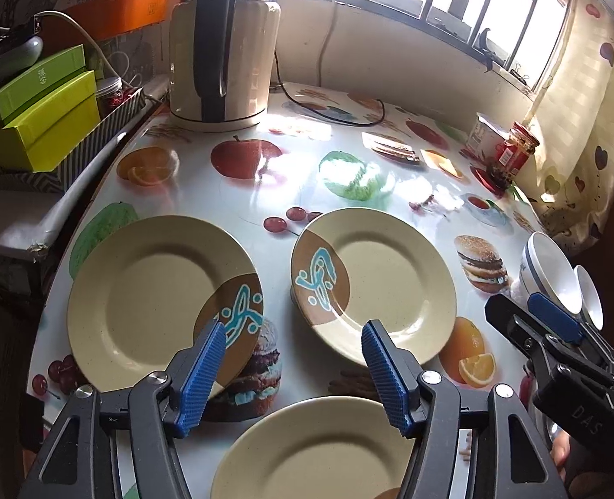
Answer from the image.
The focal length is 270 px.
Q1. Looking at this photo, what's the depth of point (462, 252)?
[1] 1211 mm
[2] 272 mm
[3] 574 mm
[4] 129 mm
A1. [2]

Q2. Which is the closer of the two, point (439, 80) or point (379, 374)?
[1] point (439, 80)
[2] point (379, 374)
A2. [2]

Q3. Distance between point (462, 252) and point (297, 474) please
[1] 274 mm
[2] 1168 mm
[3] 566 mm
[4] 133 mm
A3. [1]

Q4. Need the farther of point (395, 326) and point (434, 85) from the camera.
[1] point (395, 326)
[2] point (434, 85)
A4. [2]

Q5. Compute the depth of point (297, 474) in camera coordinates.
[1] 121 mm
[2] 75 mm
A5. [1]

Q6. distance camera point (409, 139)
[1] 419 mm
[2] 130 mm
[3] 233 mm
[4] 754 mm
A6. [1]

